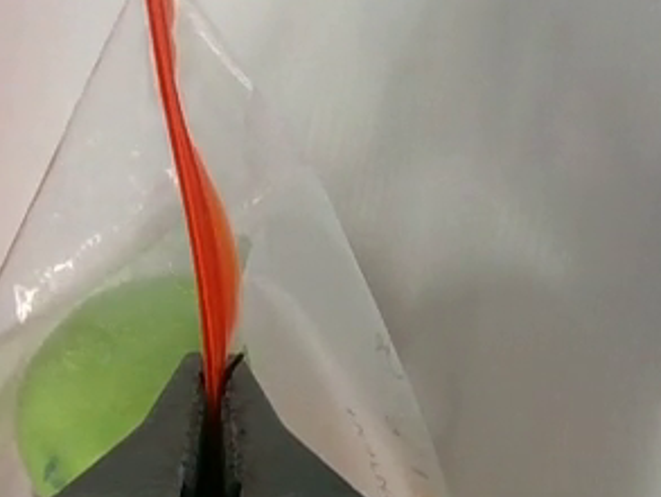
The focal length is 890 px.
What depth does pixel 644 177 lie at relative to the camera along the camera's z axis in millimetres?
259

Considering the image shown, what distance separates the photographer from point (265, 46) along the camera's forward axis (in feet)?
1.003

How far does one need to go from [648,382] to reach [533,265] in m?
0.046

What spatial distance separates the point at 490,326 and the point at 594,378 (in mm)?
34

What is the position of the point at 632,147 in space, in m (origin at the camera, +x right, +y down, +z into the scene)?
(0.084, -0.028, 0.260)

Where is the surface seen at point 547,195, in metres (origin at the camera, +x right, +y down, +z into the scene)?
(0.063, -0.015, 0.272)

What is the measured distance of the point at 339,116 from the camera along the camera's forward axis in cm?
29.8

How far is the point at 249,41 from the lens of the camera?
12.14 inches

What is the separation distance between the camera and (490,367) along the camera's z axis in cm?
28.5

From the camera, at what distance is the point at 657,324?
0.860 ft

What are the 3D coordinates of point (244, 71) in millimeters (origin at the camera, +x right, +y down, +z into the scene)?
(-30, -62, 309)

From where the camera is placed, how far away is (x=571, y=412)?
27.6 cm

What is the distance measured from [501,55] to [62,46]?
0.576 feet

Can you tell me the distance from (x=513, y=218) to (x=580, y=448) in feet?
0.238

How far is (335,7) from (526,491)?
0.546 feet

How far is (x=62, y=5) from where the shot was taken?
0.344 metres

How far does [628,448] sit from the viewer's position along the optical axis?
0.885 ft

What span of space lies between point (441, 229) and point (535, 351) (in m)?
0.047
